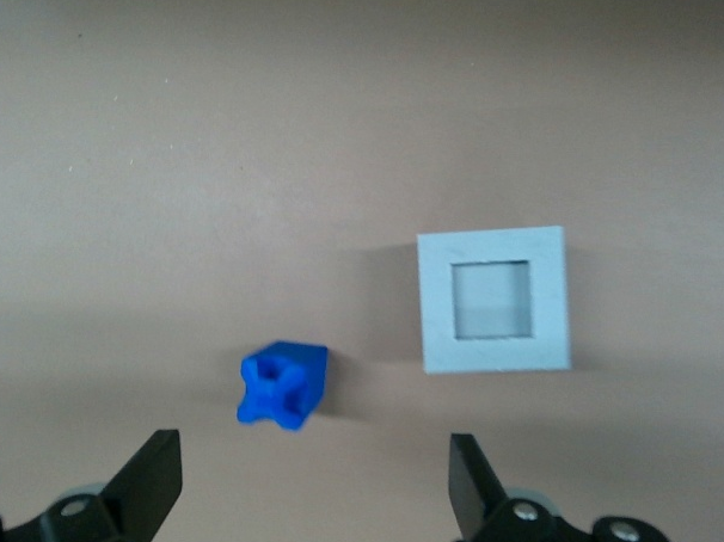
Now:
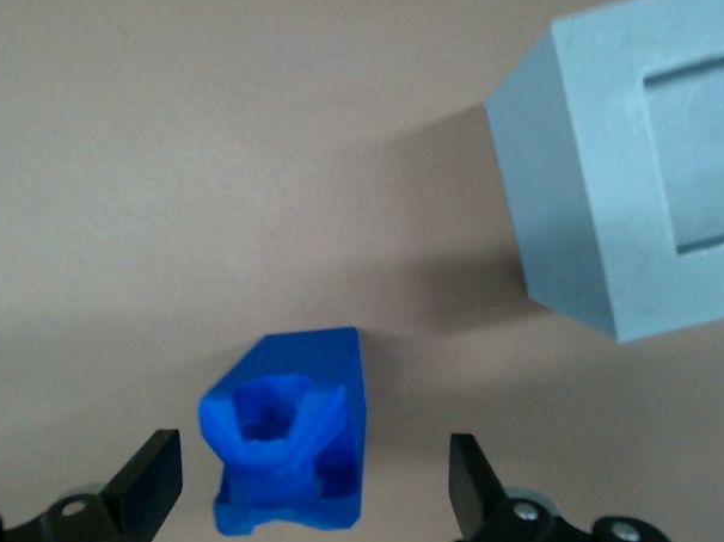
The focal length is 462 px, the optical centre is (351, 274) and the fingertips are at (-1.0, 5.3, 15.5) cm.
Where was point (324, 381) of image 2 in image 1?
[299, 363]
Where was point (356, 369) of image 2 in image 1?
[320, 367]
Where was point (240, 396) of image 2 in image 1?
[260, 362]
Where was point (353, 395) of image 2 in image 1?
[312, 374]
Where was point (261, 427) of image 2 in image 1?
[266, 376]
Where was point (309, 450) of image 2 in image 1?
[284, 389]
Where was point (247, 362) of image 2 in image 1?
[267, 350]
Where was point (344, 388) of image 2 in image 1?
[308, 369]
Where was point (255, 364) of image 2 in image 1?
[270, 351]
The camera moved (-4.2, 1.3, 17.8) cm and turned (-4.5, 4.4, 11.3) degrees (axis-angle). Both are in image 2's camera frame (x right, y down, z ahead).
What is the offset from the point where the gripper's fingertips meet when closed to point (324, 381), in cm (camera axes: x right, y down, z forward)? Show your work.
In image 1: (299, 363)
Lens distortion: small
Without the rotation = (299, 363) rotated by (4.5, -4.4, -11.3) degrees = (279, 339)
Shift in x = 279 - 324 = -45 px
Pixels from centre = 279 - 351 = -72 px
Depth = (focal length · move right - pixels from centre · move ahead) / shift = (462 · (-4.2) - (-72) · 17.8) / (-45) = (-1940.4 - (-1281.6)) / (-45) = -658.8 / (-45) = 14.6 cm
Right of the camera = (x - centre x) · depth / focal length = (324 - 351) · 14.6 / 462 = -0.9 cm
Down from the camera = (y - centre y) · depth / focal length = (381 - 274) · 14.6 / 462 = 3.4 cm
From the fingertips = (right, down, depth) - fingertips = (-0.9, 3.4, 14.6) - (-1.0, 5.3, 15.5) = (0.1, -1.9, -0.9) cm
Between the fingers? no
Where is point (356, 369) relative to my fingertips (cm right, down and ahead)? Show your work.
In image 1: (320, 367)
Lens distortion: small
Without the rotation = (320, 367) rotated by (4.5, -4.4, -11.3) degrees = (300, 338)
Shift in x = 300 - 356 = -56 px
Pixels from centre = 300 - 351 = -51 px
Depth = (focal length · move right - pixels from centre · move ahead) / shift = (462 · (-4.2) - (-51) · 17.8) / (-56) = (-1940.4 - (-907.8)) / (-56) = -1032.6 / (-56) = 18.4 cm
Right of the camera = (x - centre x) · depth / focal length = (356 - 351) · 18.4 / 462 = 0.2 cm
Down from the camera = (y - centre y) · depth / focal length = (369 - 274) · 18.4 / 462 = 3.8 cm
From the fingertips = (right, down, depth) - fingertips = (0.2, 3.8, 18.4) - (-1.0, 5.3, 15.5) = (1.2, -1.5, 2.9) cm
Between the fingers? no
